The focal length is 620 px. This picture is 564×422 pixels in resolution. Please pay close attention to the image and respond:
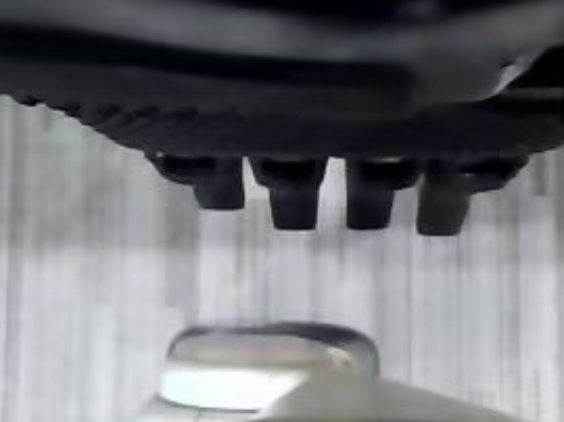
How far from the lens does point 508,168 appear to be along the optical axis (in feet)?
0.341

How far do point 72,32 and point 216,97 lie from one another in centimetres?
1.3

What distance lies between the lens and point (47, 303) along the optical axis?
63.2 cm

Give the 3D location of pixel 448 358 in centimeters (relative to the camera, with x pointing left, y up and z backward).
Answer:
(-16.2, -14.3, -58.4)

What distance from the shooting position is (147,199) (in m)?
0.636

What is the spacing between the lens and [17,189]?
653mm

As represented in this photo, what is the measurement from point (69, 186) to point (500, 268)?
1.420 ft

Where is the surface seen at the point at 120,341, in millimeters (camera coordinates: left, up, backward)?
(160, -130, -618)

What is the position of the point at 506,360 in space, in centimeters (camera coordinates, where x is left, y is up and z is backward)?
(-21.9, -14.4, -57.8)

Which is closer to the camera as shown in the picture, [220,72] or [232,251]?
[220,72]

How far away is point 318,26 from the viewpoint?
5.1 cm

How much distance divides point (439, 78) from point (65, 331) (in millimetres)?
626

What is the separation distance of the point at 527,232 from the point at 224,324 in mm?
310

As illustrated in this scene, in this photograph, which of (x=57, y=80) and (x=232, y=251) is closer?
(x=57, y=80)

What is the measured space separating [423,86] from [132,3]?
2.6 centimetres

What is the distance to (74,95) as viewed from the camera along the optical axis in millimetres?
65

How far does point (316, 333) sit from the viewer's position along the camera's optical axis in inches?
23.60

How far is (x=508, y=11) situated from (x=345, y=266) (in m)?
0.561

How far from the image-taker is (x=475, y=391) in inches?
22.70

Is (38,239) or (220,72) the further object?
(38,239)

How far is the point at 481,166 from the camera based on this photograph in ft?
0.315
